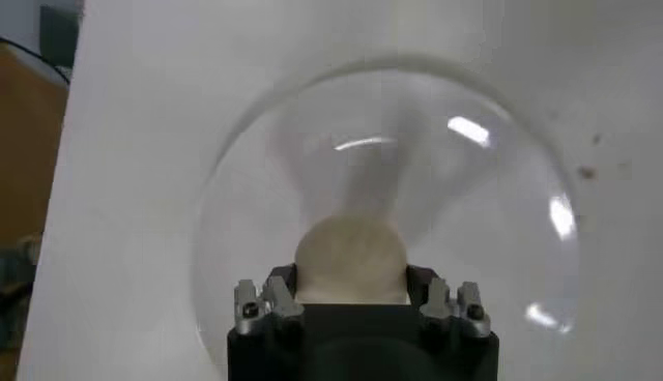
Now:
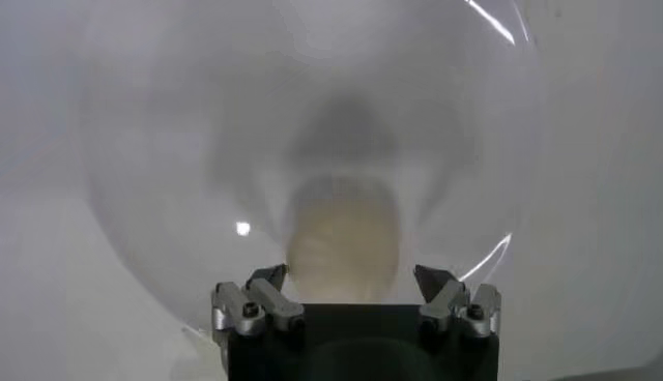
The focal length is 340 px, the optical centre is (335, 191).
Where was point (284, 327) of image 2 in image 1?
on the gripper
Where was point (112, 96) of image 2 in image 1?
[229, 195]
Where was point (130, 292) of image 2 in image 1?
[190, 340]
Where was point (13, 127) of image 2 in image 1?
[151, 193]
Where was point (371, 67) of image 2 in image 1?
[436, 223]
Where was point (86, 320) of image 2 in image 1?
[151, 350]
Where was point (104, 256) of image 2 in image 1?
[180, 306]
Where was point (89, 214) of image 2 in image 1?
[181, 272]
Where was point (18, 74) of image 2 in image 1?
[167, 156]
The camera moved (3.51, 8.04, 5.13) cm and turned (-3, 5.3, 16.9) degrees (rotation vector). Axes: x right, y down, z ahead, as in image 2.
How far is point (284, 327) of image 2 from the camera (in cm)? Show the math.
Same point in image 1: it moves with the camera, so can't triangulate
Depth by eye ≈ 14.3 cm
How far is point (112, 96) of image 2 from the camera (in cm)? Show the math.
Same point in image 1: (229, 195)
Lens distortion: small
With the camera's turn undone = (229, 195) rotated by (3, -5.3, -16.9) degrees = (197, 214)
Shift in y = 214 − 96 = 118 px
Pixels from centre = 214 − 191 = 23 px
Depth = (focal length × move down − pixels from centre × move ahead) / shift = (340 × 8.04 − 23 × 5.13) / 118 = (2733.6 − 117.99) / 118 = 2615.61 / 118 = 22.2 cm
